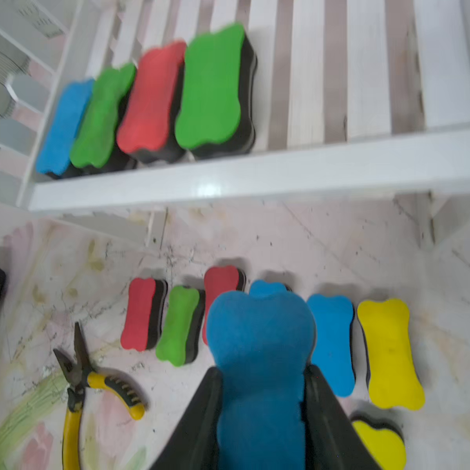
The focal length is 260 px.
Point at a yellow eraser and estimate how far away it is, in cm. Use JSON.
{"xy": [395, 389], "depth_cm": 18.9}
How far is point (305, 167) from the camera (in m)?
0.121
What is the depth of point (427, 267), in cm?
21.8
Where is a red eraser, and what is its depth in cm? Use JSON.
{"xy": [147, 291], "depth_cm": 28.9}
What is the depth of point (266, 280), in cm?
26.5
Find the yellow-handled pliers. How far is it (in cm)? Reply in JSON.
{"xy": [79, 373], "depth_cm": 30.6}
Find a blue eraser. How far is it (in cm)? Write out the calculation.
Position in the image: (53, 162)
Opposite edges: (50, 172), (80, 82)
Span in the image = sqrt((80 - 50)^2 + (172 - 82)^2) = 95 px
Actual span ≈ 6.7 cm
Distance from the camera = focal length * actual span / span in the image = 260 * 6.7 / 95 = 18.3 cm
